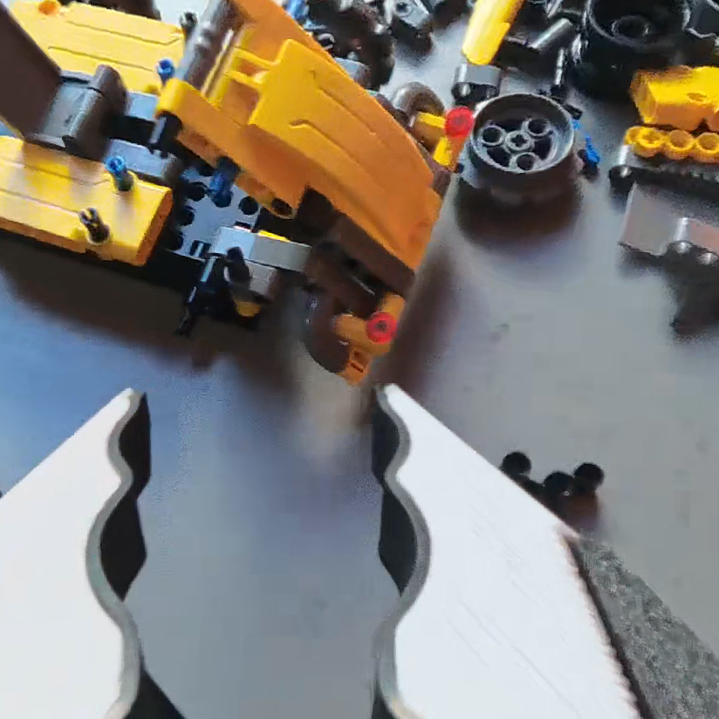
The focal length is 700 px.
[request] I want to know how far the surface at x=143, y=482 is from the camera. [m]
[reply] 0.124 m
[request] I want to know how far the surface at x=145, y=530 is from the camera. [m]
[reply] 0.181 m
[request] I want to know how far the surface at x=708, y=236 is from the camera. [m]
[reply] 0.214 m
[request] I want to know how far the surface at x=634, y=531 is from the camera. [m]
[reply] 0.187 m
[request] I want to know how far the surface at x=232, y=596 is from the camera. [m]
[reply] 0.174 m
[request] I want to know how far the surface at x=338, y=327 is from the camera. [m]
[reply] 0.188 m
